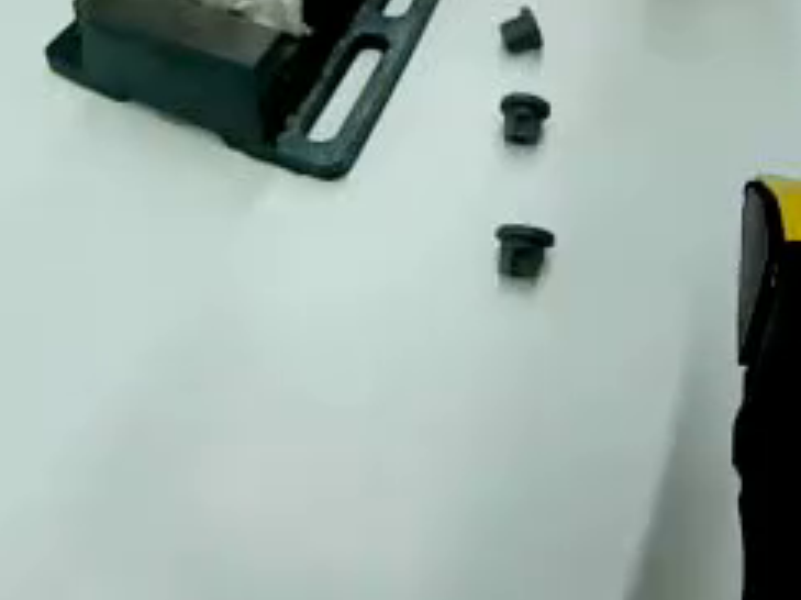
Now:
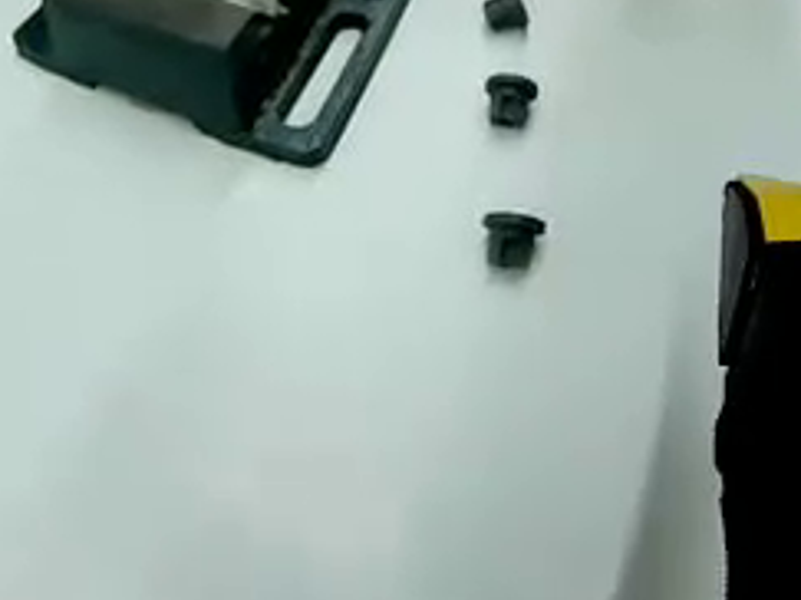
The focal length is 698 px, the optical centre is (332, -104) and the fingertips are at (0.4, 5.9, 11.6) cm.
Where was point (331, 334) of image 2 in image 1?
[347, 339]
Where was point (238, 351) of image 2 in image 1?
[257, 354]
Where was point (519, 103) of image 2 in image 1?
[532, 122]
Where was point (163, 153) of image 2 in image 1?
[187, 165]
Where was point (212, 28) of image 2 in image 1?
[239, 46]
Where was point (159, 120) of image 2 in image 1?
[186, 133]
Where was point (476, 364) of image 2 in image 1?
[486, 373]
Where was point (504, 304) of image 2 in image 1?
[515, 314]
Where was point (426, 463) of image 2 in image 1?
[436, 464]
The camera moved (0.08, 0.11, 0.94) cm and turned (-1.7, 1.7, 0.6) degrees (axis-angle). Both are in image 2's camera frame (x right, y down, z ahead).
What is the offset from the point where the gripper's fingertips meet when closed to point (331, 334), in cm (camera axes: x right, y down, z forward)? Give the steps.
In image 1: (347, 339)
Lens distortion: too large to triangulate
Depth ~ 16.4 cm
Right of the camera ~ 0.0 cm
Down from the camera ~ 12.0 cm
From the fingertips = (right, down, depth) - fingertips = (0.0, 12.0, 16.4) - (0.4, 5.9, 11.6) = (-0.4, 6.1, 4.8) cm
Is that point where the fingertips would close? no
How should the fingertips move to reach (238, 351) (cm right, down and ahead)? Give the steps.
In image 1: (257, 354)
Lens distortion: too large to triangulate
Depth ~ 15.9 cm
Right of the camera ~ -2.5 cm
Down from the camera ~ 12.3 cm
From the fingertips = (right, down, depth) - fingertips = (-2.5, 12.3, 15.9) - (0.4, 5.9, 11.6) = (-2.9, 6.4, 4.3) cm
Is that point where the fingertips would close? no
